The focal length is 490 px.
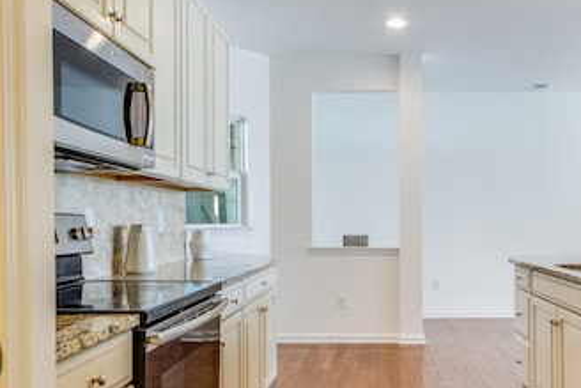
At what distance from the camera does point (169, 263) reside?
10.3 ft

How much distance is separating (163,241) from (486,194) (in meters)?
4.03

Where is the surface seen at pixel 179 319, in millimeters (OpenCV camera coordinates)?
(-335, 402, 1640)

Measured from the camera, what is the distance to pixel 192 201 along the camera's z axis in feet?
15.3

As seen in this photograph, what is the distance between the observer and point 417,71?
4456mm

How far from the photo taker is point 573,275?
216cm

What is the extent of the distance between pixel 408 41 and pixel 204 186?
7.29 ft

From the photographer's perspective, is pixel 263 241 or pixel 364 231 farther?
pixel 364 231

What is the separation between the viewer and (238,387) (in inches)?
97.7

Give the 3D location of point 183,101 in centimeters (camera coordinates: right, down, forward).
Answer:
(-51, -46, 264)

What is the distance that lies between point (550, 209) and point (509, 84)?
1609mm

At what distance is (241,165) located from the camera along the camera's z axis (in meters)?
5.10

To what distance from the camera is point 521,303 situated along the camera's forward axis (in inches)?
116

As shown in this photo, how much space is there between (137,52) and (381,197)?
14.1 feet

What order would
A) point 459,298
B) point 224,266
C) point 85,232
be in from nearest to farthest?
point 85,232, point 224,266, point 459,298

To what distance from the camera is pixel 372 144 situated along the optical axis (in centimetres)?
588

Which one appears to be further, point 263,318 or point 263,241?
point 263,241

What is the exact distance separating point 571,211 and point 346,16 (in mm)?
3759

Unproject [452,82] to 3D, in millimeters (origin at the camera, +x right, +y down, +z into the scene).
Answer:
(1798, -1228, 5242)

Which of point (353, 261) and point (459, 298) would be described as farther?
point (459, 298)

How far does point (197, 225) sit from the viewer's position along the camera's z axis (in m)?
4.71

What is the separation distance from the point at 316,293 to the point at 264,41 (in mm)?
2288

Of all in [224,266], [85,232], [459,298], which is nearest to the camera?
[85,232]
